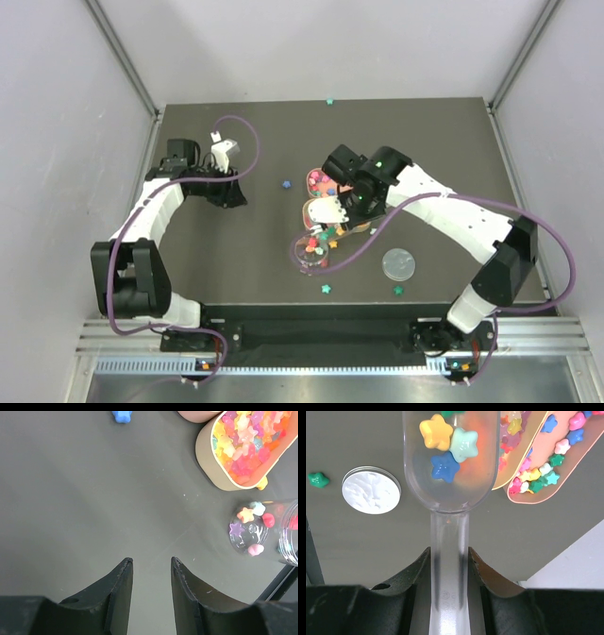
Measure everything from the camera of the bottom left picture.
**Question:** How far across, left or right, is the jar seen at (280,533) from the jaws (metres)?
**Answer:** 0.152 m to the right.

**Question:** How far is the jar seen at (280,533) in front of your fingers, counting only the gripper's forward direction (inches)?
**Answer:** 3.0 in.

